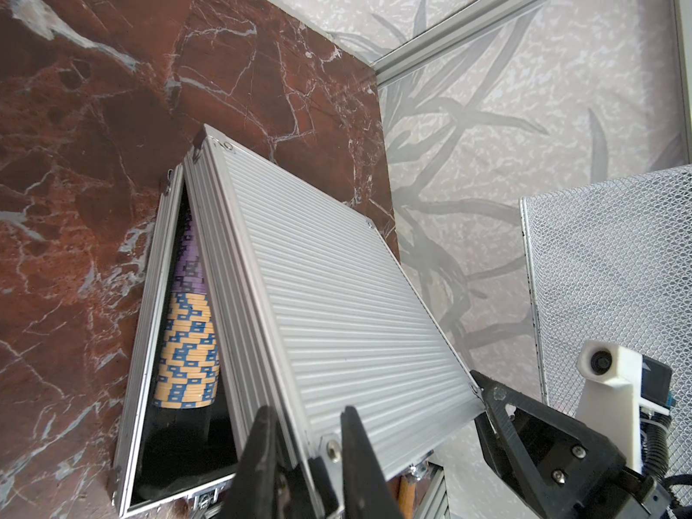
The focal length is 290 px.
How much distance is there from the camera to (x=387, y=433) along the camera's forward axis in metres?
0.13

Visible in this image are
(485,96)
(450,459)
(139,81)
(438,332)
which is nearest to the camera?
(139,81)

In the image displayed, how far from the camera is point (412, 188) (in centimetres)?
55.8

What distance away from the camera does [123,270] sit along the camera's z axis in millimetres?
190

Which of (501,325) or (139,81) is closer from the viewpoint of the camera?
(139,81)

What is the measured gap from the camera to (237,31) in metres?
0.28

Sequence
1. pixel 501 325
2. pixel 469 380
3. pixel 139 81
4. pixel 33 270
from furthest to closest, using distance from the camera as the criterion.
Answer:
pixel 501 325
pixel 469 380
pixel 139 81
pixel 33 270

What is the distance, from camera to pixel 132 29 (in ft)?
0.67

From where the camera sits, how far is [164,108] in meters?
0.22

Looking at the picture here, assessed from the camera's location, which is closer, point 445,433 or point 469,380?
point 445,433

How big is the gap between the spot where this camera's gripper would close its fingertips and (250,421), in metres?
0.03

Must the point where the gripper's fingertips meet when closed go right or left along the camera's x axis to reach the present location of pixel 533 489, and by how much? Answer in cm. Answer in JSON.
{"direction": "right", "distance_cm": 13.1}

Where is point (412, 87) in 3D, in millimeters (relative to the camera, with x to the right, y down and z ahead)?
(118, -290, 531)

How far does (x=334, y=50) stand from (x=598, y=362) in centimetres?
45.2

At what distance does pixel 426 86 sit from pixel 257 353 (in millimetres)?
546

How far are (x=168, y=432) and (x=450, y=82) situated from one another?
1.884ft

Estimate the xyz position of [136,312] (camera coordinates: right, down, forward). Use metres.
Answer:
(-0.147, 0.035, 0.194)

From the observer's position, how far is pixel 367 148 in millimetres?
465

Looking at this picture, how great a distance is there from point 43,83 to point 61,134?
2.9 centimetres

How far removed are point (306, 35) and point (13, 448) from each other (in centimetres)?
44.3

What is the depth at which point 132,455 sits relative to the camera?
0.17 metres

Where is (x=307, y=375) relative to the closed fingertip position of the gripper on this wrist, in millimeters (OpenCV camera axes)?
(-9, -7, 19)

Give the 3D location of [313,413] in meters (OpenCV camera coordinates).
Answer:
(-0.012, 0.051, 0.103)

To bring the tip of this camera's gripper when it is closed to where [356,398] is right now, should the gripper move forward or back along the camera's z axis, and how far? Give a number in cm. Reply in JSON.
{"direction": "forward", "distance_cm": 3.3}

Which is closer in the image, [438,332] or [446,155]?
[438,332]

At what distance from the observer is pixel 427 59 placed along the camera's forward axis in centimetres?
49.6

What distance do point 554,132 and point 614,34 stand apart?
4.43 inches
